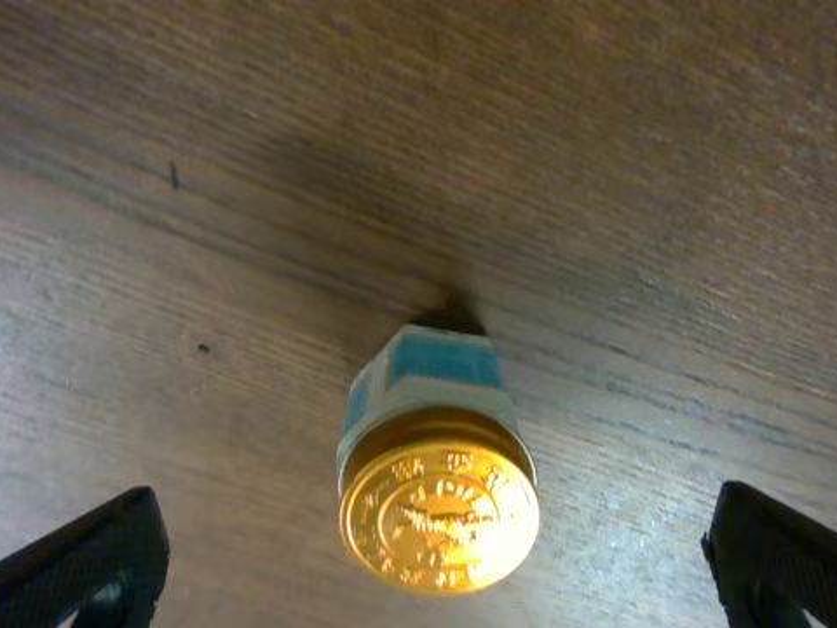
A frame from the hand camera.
Q1. How far is the fingertip position from the container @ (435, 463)? Roughly is fine.
A1. 1 centimetre

